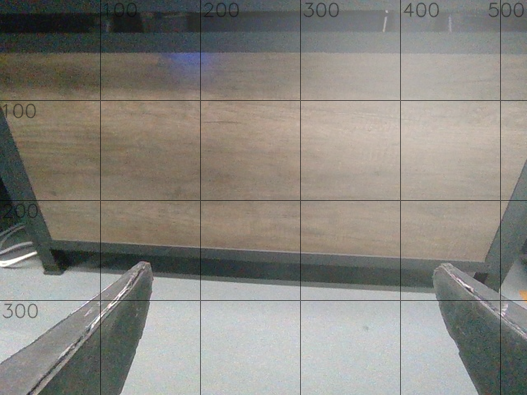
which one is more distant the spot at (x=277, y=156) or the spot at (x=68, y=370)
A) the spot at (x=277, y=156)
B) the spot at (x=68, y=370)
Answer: A
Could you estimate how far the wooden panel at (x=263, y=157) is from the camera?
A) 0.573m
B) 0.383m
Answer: A
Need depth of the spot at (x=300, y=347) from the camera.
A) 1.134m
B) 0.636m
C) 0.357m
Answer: B
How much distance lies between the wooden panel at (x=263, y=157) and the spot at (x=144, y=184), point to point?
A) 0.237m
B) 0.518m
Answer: A
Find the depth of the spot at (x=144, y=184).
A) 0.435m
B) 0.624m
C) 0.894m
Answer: B
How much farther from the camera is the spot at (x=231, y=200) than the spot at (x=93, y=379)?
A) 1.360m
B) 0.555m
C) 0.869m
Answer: B
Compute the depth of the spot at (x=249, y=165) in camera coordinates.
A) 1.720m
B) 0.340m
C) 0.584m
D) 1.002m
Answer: C
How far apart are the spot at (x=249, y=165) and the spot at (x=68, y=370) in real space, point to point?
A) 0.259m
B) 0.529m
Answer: B
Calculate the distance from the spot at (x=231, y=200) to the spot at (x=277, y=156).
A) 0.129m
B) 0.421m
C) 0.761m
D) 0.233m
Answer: A
